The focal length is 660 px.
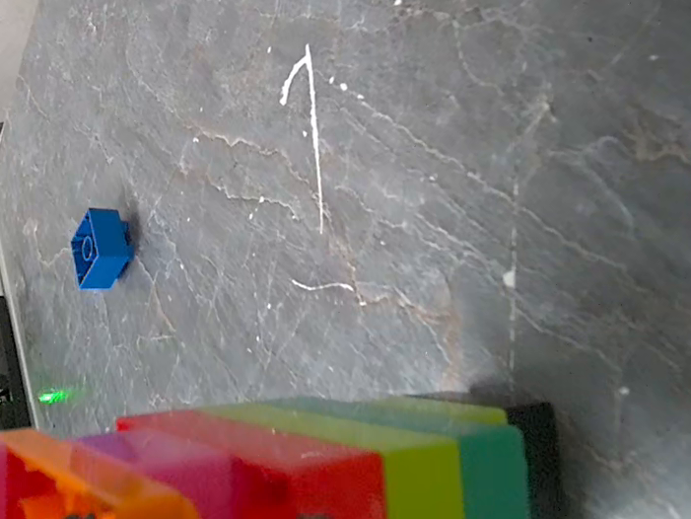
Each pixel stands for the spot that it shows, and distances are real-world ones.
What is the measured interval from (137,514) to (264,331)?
18.3 centimetres

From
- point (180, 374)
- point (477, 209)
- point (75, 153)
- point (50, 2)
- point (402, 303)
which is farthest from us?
point (50, 2)

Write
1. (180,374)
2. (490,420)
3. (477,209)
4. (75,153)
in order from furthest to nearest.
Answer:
(75,153)
(180,374)
(477,209)
(490,420)

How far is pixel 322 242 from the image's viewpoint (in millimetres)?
247

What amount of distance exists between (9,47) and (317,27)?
50.2 centimetres

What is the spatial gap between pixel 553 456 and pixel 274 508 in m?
0.093

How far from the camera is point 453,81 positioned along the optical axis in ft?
0.677

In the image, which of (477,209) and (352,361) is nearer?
(477,209)

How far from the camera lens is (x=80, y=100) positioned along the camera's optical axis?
0.429m

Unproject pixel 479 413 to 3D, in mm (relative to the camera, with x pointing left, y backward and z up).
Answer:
(-30, -175, -33)

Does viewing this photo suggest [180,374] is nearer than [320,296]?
No

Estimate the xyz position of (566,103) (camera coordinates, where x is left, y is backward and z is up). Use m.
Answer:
(-0.055, -0.182, 0.039)

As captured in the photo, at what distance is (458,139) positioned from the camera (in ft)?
0.673

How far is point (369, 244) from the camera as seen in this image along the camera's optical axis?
23.1 cm

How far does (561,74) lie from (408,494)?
0.351 ft

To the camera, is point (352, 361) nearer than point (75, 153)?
Yes

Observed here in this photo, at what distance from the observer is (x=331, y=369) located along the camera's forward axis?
24.4 cm

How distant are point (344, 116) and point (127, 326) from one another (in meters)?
0.193

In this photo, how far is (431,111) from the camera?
0.697 ft

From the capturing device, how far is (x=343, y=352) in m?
0.240

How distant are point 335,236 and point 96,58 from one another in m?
0.258

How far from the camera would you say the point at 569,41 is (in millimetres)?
181

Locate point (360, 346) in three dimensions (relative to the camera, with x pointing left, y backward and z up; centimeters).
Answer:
(-0.3, -23.4, -2.6)
